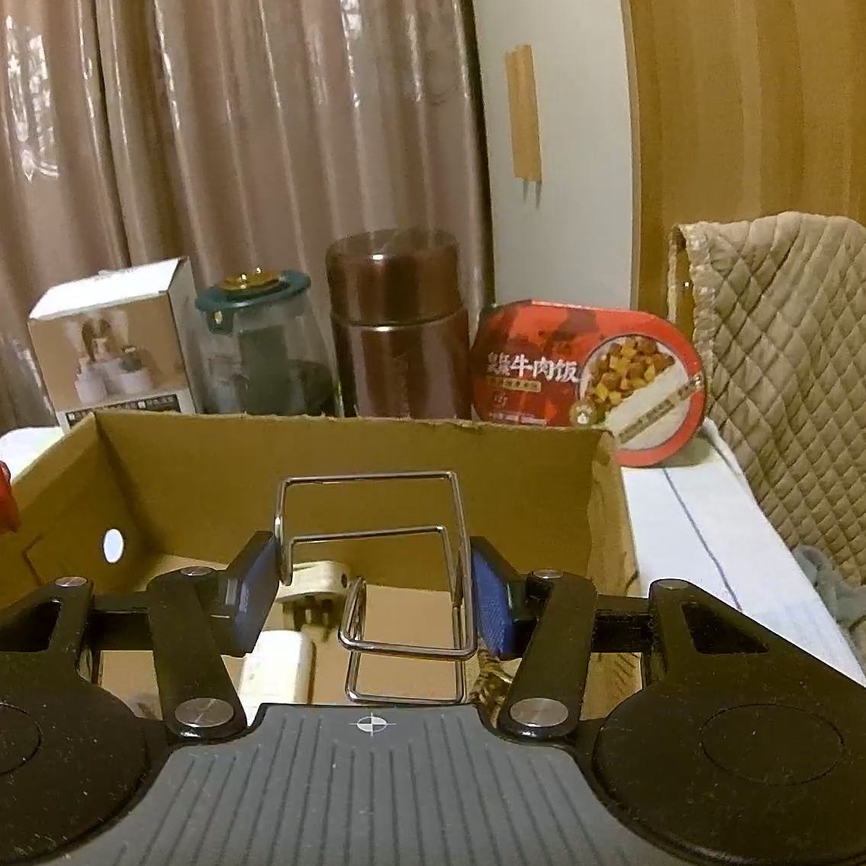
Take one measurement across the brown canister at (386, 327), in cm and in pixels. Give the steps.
Real size ≈ 10.9 cm
Endpoints: (334, 333), (468, 319)
Size in pixels = sqrt((468 - 334)^2 + (333 - 319)^2) = 135 px
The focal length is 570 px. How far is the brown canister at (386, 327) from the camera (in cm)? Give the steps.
Distance from the camera = focal length * real size / size in pixels = 570 * 10.9 / 135 = 46.0 cm
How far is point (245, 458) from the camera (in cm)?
35.2
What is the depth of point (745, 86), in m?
0.421
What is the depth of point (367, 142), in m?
1.191
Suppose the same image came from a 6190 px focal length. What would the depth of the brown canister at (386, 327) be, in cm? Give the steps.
Distance from the camera = focal length * real size / size in pixels = 6190 * 10.9 / 135 = 499.8 cm
